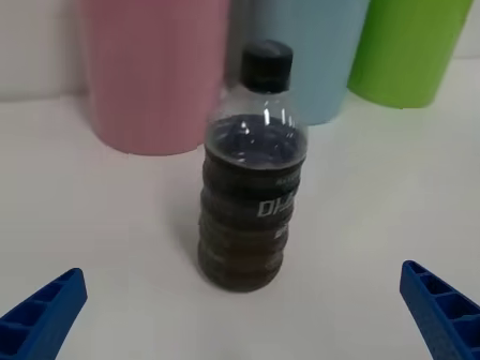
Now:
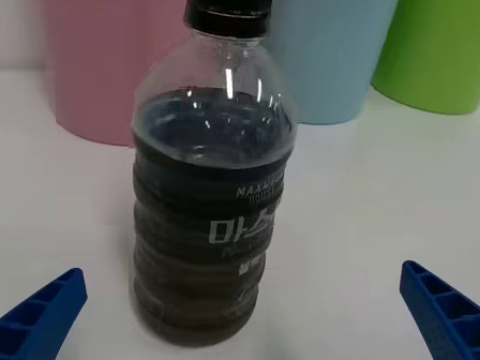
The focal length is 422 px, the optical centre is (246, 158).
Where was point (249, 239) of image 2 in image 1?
[282, 212]
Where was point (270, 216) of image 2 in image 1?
[294, 197]
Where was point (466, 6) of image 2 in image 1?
[418, 22]
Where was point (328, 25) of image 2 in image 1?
[311, 47]
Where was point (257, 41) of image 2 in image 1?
[284, 92]
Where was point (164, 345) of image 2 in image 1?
[224, 292]
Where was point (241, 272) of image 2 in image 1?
[276, 236]
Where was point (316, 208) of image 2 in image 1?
[314, 192]
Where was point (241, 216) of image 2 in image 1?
[278, 198]
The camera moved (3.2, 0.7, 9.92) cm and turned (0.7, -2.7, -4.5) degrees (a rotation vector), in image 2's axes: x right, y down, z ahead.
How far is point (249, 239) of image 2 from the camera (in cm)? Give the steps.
In image 1: (282, 212)
Lens distortion: small
With the camera's turn undone = (282, 212) rotated by (-0.7, 2.7, 4.5) degrees = (298, 221)
Disparity in x = 298 - 249 = 49 px
Pixels from centre = 298 - 246 = 52 px
Depth = (focal length * move right - pixels from centre * move ahead) / disparity = (422 * 3.2 - 52 * 9.92) / 49 = (1350.4 - 515.84) / 49 = 834.56 / 49 = 17.0 cm
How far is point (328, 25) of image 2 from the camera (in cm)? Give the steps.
In image 1: (311, 47)
Lens distortion: small
With the camera's turn undone = (311, 47) rotated by (-0.7, 2.7, 4.5) degrees = (340, 58)
Disparity in y = 58 - 25 = 33 px
Pixels from centre = 58 - 158 = -100 px
Depth = (focal length * move down - pixels from centre * move ahead) / disparity = (422 * 0.7 - (-100) * 9.92) / 33 = (295.4 - (-992)) / 33 = 1287.4 / 33 = 39.0 cm
